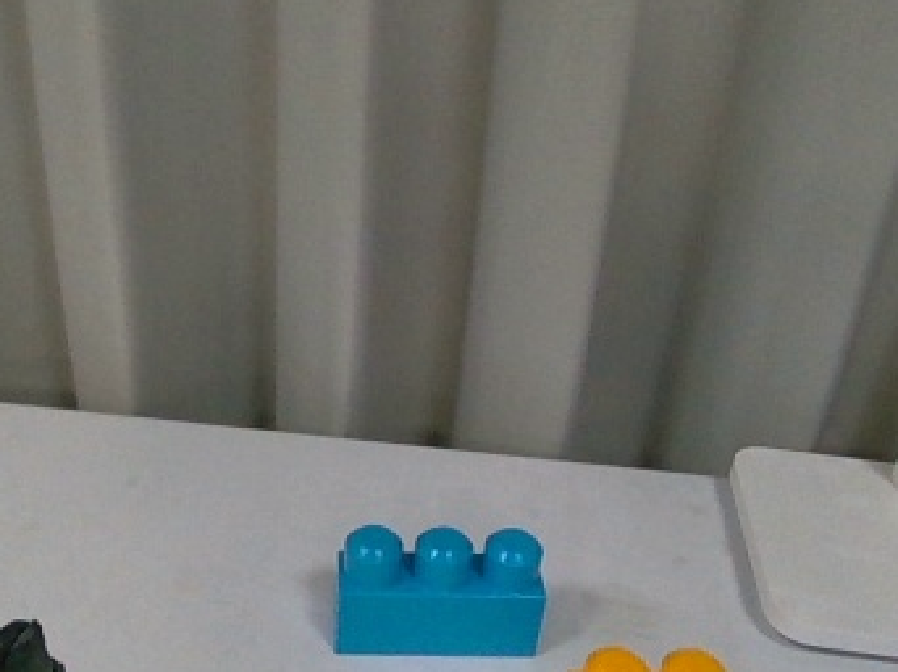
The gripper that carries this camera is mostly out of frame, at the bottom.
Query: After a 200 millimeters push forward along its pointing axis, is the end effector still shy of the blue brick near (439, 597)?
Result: yep
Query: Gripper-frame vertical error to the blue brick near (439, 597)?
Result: down by 226 millimeters
